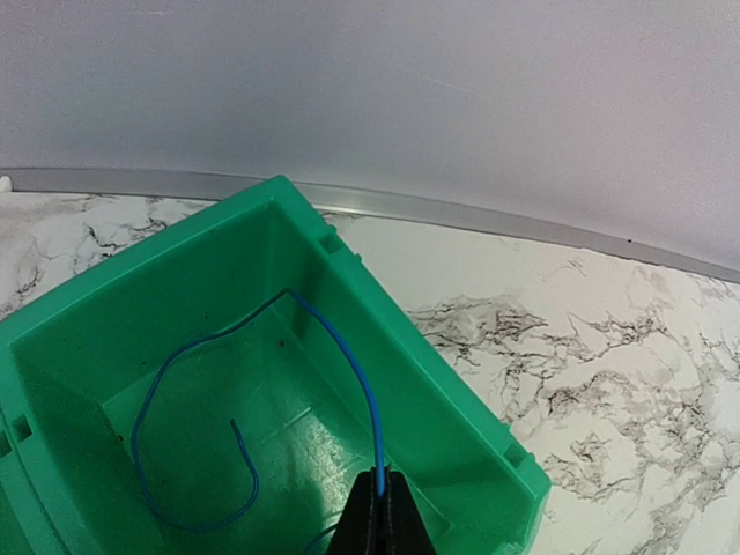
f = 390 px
distance from camera to the spot at 599,150?
232 mm

How much distance separates the camera from the spot at 189,66?
171 mm

What's the z-distance of the spot at 608,32 from the camera?
155 mm

How far back is the spot at 649,283 relative to the spot at 285,158, as seen by the camera?
49 mm

What's the range from the camera to the spot at 223,525?
136 mm

